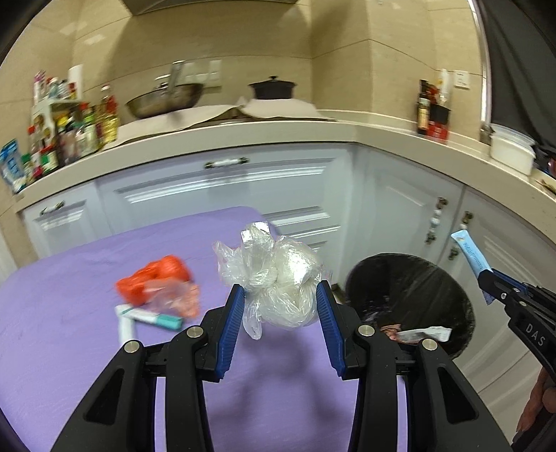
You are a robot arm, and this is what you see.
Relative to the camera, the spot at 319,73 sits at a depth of 92.4 cm.
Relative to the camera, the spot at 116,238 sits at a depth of 36.9 cm.
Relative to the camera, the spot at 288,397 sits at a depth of 14.4 cm.
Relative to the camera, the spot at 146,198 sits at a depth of 53.5 cm.
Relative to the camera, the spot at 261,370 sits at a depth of 16.7 cm.
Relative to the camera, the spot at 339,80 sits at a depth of 80.1 cm.
